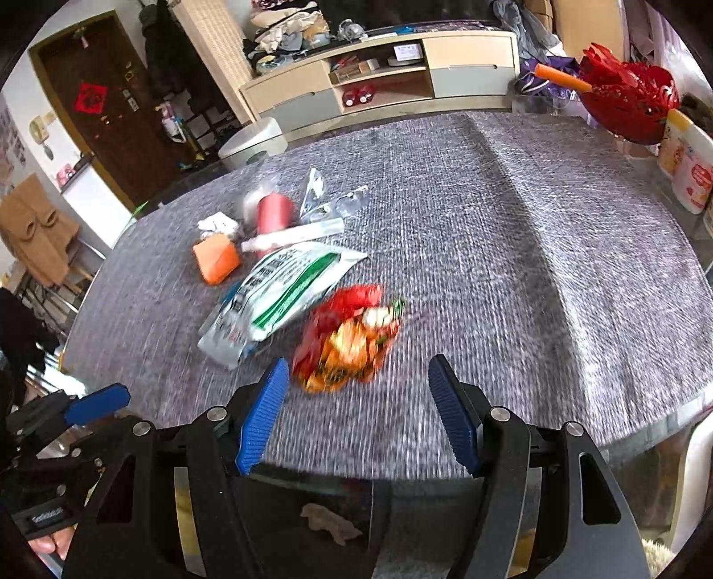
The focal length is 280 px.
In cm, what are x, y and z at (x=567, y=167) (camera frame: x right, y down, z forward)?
(22.0, -13.1, 20.0)

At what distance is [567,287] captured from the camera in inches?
5.42

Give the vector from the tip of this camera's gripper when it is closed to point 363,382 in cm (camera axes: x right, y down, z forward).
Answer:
(0.3, 1.5, 2.4)

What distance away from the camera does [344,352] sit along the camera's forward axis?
0.423 feet

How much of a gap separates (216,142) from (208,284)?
2104mm

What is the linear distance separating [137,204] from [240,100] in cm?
110.3

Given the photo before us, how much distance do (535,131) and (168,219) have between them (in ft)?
1.967

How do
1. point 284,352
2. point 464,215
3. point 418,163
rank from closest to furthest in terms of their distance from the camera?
1. point 284,352
2. point 464,215
3. point 418,163

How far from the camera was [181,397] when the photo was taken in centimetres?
18.2

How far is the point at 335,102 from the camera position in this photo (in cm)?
121.4

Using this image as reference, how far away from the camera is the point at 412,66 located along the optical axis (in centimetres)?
101.8

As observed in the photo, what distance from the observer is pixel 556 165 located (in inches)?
8.12

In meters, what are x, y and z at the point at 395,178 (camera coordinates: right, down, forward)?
(0.040, -0.114, 0.254)

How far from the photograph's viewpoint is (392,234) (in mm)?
212

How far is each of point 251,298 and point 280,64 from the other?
5.421ft

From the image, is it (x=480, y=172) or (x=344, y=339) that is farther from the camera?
(x=480, y=172)

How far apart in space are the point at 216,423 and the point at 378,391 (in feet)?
0.323

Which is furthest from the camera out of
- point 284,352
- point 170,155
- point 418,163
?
point 170,155

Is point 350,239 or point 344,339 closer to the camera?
point 344,339

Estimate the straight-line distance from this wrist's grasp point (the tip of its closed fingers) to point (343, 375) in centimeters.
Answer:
1.3

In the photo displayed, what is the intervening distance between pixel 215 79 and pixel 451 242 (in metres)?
1.616

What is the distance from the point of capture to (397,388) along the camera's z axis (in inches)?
5.73

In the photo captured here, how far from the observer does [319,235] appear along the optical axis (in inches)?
8.64

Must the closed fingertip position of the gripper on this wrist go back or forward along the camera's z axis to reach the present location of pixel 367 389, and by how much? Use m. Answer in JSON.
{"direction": "forward", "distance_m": 0.021}

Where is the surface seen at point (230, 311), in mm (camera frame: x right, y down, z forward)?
(-84, 12, 170)

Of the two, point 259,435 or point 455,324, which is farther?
point 455,324

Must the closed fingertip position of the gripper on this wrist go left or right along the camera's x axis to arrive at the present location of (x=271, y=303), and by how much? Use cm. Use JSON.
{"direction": "left", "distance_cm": 5.2}
